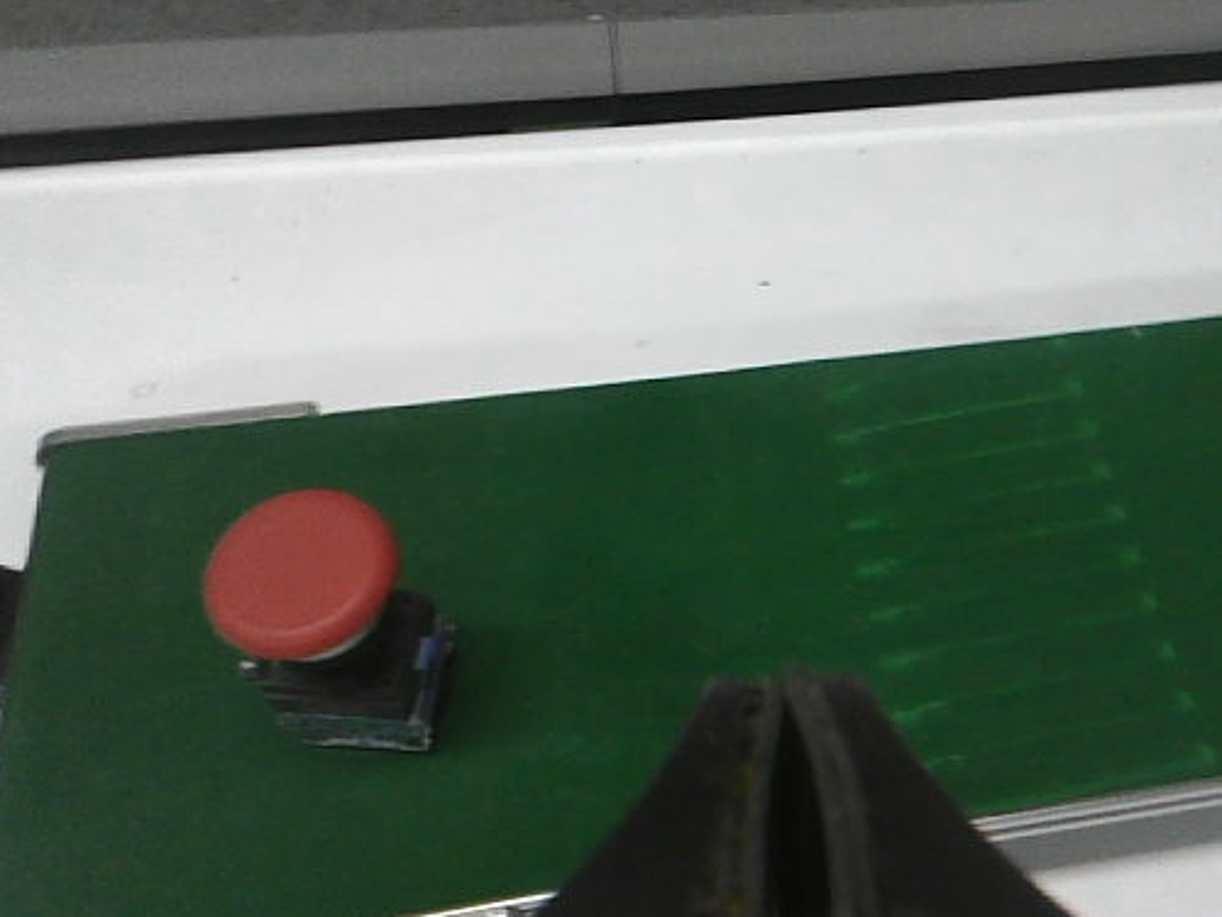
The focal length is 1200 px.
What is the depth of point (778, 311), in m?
0.47
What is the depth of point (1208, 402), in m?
0.37
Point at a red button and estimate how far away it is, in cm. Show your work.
Pixel: (296, 583)
Edges: (248, 654), (352, 497)
Span in the image = √((352 − 248)² + (654 − 497)²) = 188 px
Physical span ≈ 3.9 cm
Distance from the camera = focal length × physical span / span in the image = 1200 × 3.9 / 188 = 24.9 cm
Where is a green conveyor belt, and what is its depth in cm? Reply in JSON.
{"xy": [1079, 548], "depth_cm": 34.3}
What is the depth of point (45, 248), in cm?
46.5
